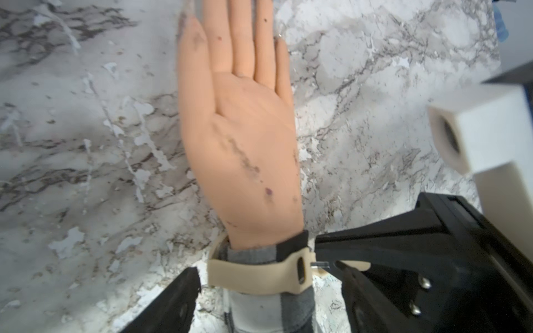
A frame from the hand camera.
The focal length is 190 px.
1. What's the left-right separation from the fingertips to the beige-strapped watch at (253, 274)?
Left 0.008m.
